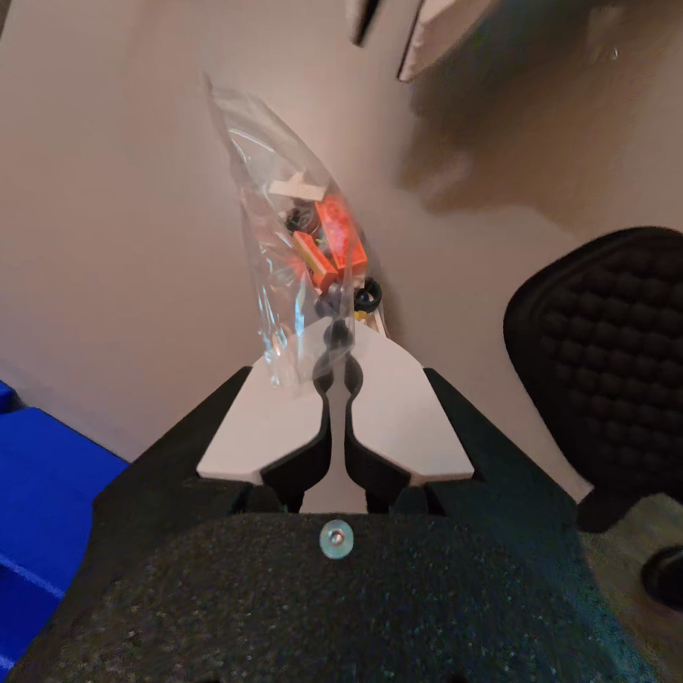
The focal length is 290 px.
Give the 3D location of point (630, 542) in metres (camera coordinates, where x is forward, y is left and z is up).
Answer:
(0.980, -0.987, -0.687)

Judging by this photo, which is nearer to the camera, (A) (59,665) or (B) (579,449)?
(A) (59,665)

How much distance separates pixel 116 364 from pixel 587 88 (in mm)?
398

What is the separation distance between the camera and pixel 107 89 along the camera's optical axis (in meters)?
0.209

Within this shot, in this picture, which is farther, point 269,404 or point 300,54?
point 300,54

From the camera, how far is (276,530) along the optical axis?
5.0cm

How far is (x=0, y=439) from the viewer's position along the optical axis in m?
0.218

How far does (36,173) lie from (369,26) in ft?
0.894

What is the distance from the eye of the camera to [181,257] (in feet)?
0.740

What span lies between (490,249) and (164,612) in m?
0.232

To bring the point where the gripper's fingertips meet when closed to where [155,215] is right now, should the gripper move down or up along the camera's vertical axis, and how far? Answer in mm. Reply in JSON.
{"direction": "up", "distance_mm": 88}

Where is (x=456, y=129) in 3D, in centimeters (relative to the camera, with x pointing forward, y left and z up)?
(19.2, -7.7, 14.2)

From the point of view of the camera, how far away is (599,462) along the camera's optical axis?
0.203 m

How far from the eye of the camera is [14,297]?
9.65 inches

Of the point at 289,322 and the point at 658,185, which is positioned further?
the point at 658,185

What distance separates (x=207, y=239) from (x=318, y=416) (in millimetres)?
200

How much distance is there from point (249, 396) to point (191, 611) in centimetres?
4.8

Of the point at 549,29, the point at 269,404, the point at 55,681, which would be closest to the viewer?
the point at 55,681

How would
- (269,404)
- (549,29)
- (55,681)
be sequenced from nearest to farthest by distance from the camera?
1. (55,681)
2. (269,404)
3. (549,29)

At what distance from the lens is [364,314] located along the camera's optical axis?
15.8 centimetres

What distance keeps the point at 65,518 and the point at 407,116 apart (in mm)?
357

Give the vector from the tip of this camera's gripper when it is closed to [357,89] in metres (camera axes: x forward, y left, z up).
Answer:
(0.050, -0.012, 0.161)

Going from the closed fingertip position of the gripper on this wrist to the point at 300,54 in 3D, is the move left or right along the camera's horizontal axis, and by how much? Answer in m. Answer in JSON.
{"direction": "left", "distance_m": 0.027}

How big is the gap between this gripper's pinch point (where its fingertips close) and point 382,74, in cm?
17.7

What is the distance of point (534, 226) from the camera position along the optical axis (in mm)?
198

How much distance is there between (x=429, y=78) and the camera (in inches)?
7.42

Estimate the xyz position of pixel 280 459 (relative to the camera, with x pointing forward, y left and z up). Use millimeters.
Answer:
(65, 14, -27)
